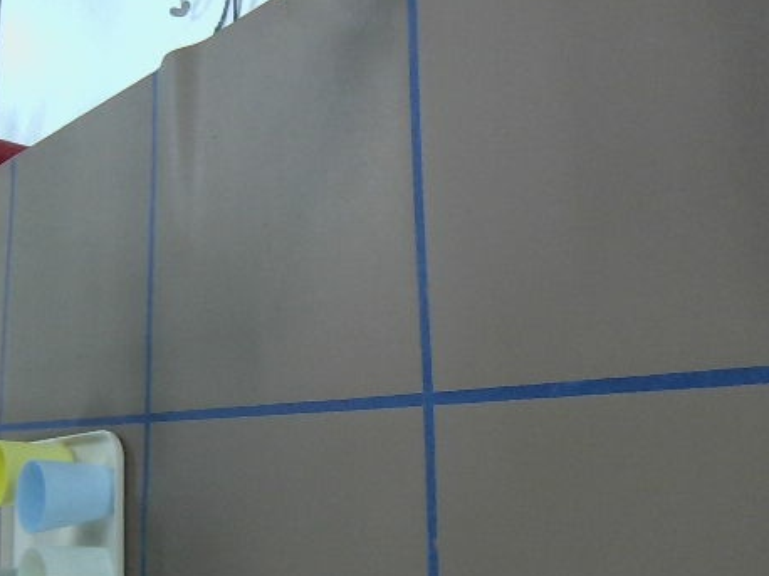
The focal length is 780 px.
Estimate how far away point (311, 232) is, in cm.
68.5
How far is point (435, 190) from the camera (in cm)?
59.2
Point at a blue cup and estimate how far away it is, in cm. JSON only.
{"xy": [61, 494], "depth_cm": 80.0}
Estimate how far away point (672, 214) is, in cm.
46.4
